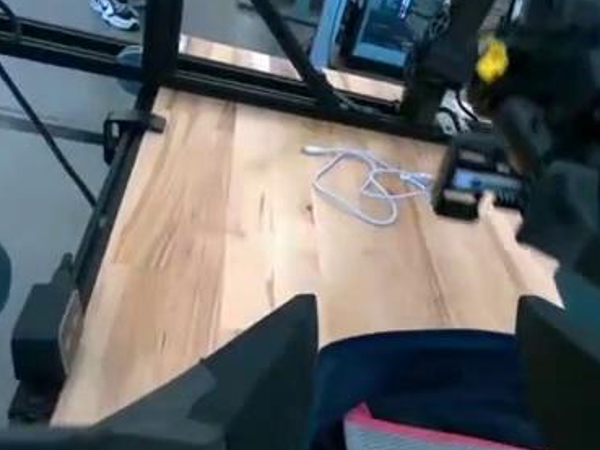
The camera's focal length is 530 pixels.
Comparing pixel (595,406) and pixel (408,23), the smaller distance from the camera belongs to pixel (595,406).
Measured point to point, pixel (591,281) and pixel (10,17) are 0.718 m apart.
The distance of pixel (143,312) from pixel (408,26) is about 2.614 m.
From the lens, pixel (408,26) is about 2.698 m away.
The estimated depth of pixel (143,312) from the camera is 0.424 m.
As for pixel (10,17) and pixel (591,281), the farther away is pixel (10,17).
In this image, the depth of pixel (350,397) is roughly 0.374 m.
